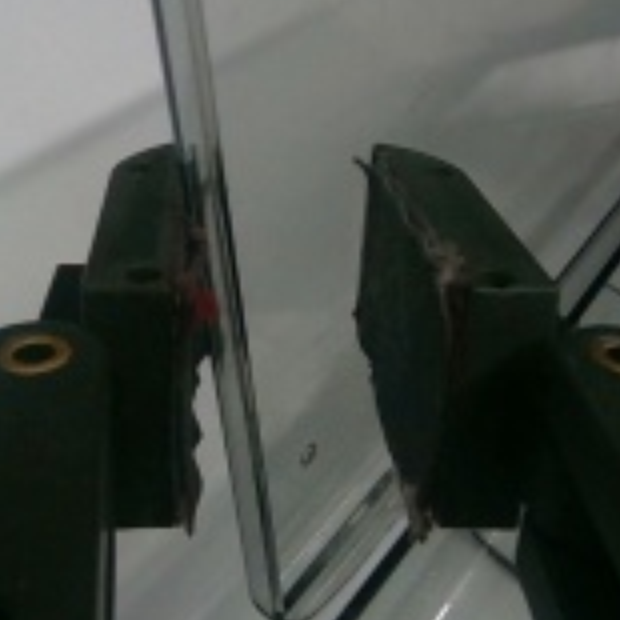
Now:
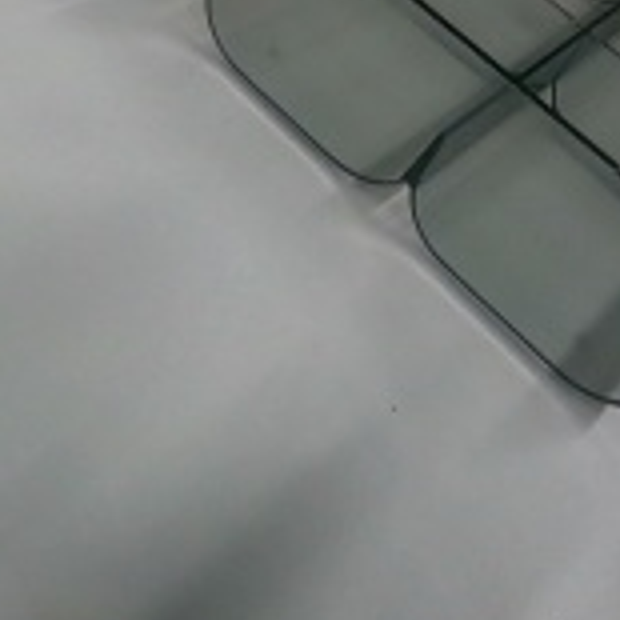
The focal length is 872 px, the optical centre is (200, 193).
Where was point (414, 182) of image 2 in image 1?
out of view
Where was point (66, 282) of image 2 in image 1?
out of view
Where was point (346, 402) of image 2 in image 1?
out of view
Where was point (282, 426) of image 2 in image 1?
out of view
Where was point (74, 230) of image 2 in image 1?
out of view
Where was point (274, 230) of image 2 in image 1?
out of view
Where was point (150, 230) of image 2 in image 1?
out of view
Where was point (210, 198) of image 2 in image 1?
out of view
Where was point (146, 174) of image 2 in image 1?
out of view
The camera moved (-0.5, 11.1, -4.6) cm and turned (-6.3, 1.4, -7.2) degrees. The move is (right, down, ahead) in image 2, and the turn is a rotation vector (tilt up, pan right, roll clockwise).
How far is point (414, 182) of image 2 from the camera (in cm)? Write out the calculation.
Match in image 1: out of view, so can't triangulate
Depth by eye ≈ 17.1 cm
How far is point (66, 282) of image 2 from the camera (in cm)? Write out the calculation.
Match in image 1: out of view, so can't triangulate
Depth by eye ≈ 15.1 cm
